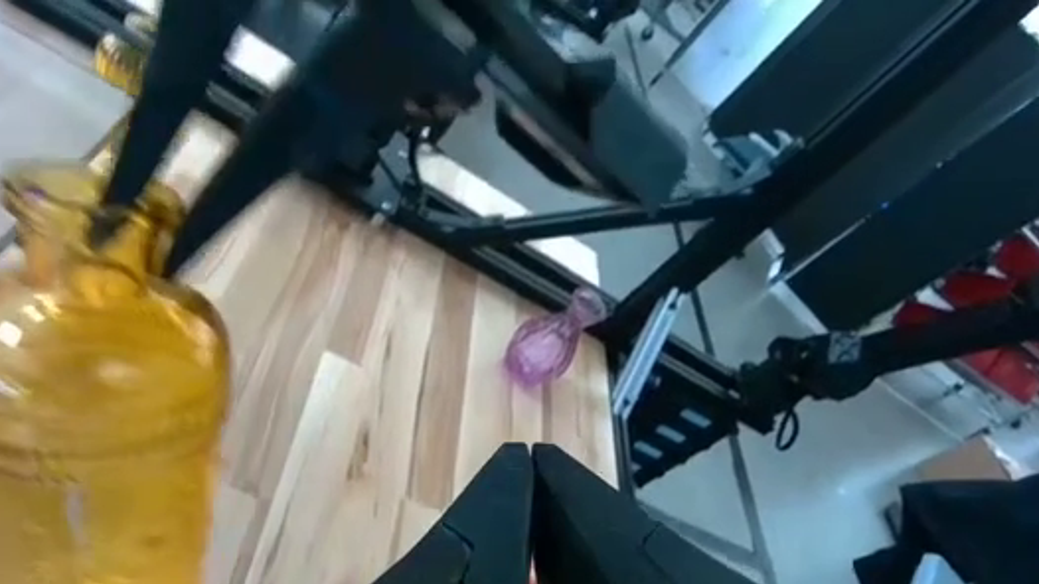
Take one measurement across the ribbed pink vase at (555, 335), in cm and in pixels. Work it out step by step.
Real size: about 11.9 cm
Edge pixels: (513, 378), (598, 293)
Apparent size = sqrt((598 - 513)^2 + (378 - 293)^2) = 120 px
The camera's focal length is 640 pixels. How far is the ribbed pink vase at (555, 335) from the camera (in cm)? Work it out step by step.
Depth = focal length * real size / apparent size = 640 * 11.9 / 120 = 63.5 cm
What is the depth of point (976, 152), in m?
3.409
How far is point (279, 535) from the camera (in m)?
0.409
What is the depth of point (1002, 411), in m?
4.582
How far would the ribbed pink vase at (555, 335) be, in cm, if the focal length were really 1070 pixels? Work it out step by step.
Depth = focal length * real size / apparent size = 1070 * 11.9 / 120 = 106.1 cm
